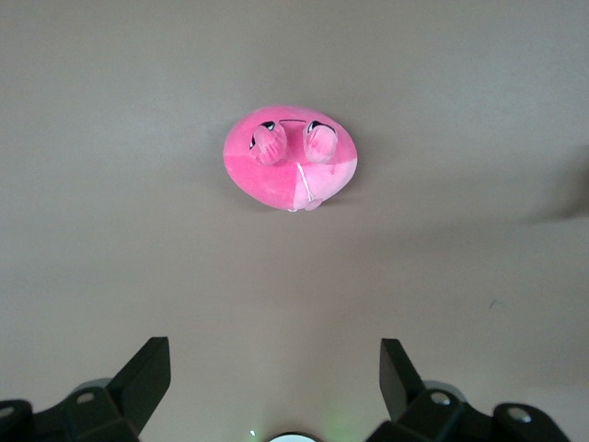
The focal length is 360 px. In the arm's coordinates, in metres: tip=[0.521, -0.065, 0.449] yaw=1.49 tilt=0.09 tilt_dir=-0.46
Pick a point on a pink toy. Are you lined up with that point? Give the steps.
Pink toy: at (289, 156)
Going straight down, the gripper lands at: (299, 217)
Offset right in the image ≈ -0.007 m
Offset up in the image ≈ 0.099 m
Image right, in the arm's axes = (cos(yaw), sin(yaw)) = (cos(1.49), sin(1.49)) = (0.081, 0.997)
Image up, in the arm's axes = (-sin(yaw), cos(yaw)) = (-0.997, 0.081)
Move = offset right * image right + offset up * image up = -0.007 * (0.081, 0.997) + 0.099 * (-0.997, 0.081) = (-0.099, 0.001) m
New position = tip + move = (0.521, -0.065) + (-0.099, 0.001) = (0.422, -0.064) m
Length of the move = sqrt((-0.099)^2 + 0.001^2) = 0.099 m
Lined up (within 0.02 m)? 0.099 >= 0.02, so no
